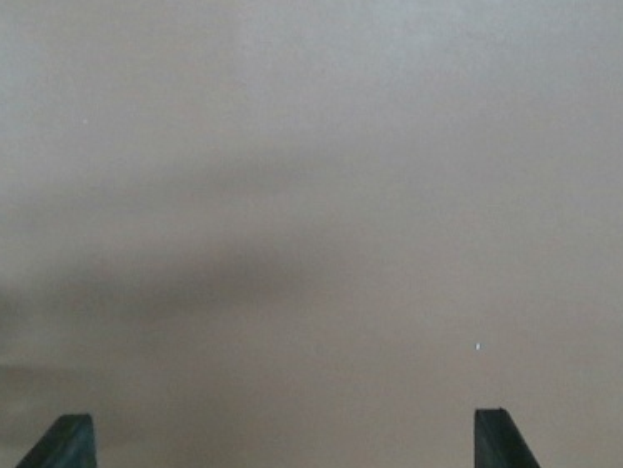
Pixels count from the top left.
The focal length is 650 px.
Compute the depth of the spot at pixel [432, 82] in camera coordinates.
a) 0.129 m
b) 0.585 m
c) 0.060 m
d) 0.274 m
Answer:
b) 0.585 m
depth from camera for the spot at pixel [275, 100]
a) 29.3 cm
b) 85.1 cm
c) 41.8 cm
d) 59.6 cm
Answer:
d) 59.6 cm
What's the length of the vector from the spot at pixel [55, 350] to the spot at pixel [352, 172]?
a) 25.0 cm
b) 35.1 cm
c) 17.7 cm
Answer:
b) 35.1 cm
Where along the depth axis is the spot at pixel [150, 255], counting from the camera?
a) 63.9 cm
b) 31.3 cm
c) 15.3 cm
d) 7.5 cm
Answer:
a) 63.9 cm
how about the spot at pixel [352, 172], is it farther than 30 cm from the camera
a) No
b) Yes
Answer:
b) Yes
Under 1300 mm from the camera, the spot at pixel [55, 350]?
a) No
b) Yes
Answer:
b) Yes
